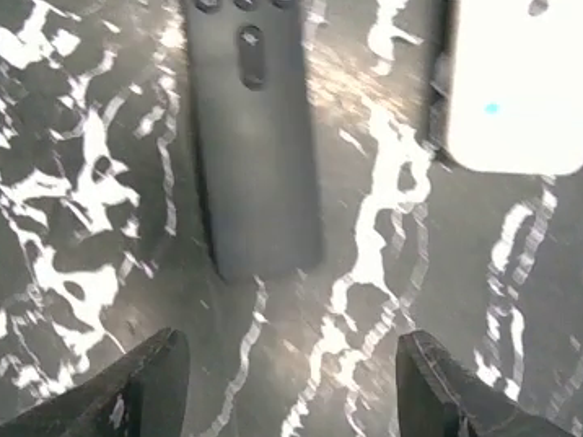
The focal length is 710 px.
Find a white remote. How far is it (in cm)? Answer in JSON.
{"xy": [526, 26], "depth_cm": 23.0}
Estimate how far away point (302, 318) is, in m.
0.261
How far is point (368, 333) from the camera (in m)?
0.267
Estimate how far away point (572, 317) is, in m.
0.281
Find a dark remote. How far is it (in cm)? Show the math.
Position in the image: (249, 108)
Edges: (191, 72), (303, 63)
Span in the image = sqrt((303 - 191)**2 + (72 - 63)**2) = 112 px
Real span ~ 3.8 cm
Depth = focal length * real span / span in the image = 710 * 3.8 / 112 = 24.1 cm
